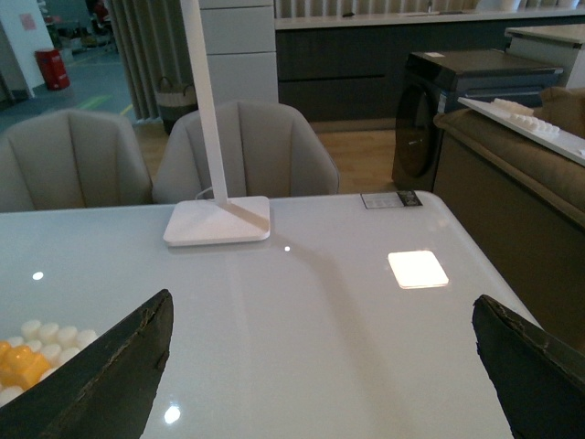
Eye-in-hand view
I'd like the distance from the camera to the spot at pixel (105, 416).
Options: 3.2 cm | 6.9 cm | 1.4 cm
6.9 cm
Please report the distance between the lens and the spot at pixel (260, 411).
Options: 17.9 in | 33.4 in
17.9 in
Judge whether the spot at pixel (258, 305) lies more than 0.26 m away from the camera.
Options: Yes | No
Yes
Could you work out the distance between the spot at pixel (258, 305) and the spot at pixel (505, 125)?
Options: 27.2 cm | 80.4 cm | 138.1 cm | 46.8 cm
138.1 cm
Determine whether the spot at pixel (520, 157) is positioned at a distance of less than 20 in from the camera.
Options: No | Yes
No
